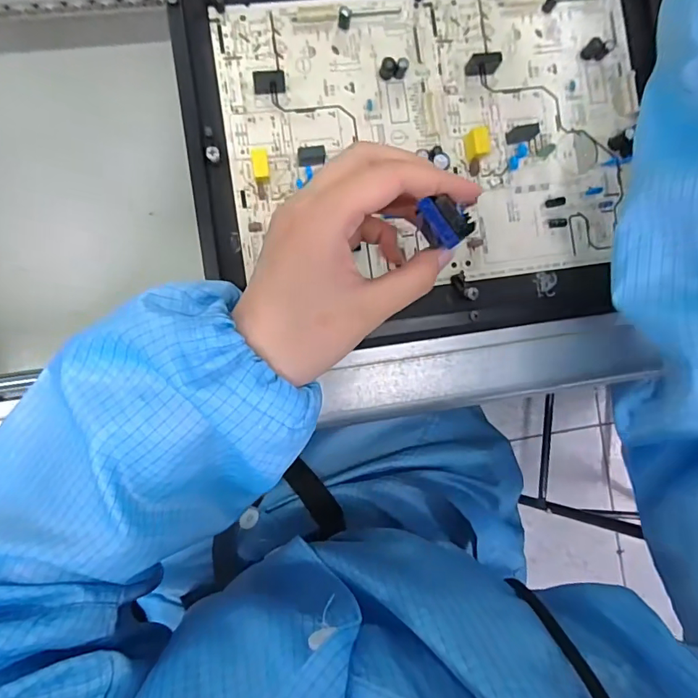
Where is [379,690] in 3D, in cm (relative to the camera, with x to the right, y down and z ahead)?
(1.2, 13.0, 18.1)

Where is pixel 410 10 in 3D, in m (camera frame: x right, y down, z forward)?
(0.042, -0.232, 0.314)

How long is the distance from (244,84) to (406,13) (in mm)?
122

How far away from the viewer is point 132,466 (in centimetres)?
21.2

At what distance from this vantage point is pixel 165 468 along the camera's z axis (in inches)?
8.43

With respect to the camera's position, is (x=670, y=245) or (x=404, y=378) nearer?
(x=670, y=245)

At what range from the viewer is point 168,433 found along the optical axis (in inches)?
8.07

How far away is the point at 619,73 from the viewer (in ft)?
1.081

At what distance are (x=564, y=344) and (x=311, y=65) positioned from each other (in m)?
0.256

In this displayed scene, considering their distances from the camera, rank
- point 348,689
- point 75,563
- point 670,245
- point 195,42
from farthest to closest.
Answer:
point 195,42 > point 670,245 > point 75,563 > point 348,689

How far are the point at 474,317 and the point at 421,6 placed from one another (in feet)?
0.711

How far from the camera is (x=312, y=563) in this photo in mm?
292

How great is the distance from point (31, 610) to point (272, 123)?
305 millimetres

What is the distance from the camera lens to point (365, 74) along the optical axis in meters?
0.310

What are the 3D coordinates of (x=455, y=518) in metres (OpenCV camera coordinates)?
(0.094, 0.149, 0.416)

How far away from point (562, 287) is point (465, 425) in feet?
0.687

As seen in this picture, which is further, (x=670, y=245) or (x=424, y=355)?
(x=424, y=355)

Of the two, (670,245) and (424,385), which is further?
(424,385)

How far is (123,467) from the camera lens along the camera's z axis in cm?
21.1

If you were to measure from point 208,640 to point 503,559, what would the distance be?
29.9cm

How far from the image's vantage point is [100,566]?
0.214 metres

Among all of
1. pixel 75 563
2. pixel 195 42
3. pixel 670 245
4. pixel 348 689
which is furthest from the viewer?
pixel 195 42

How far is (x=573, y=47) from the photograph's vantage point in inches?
12.82
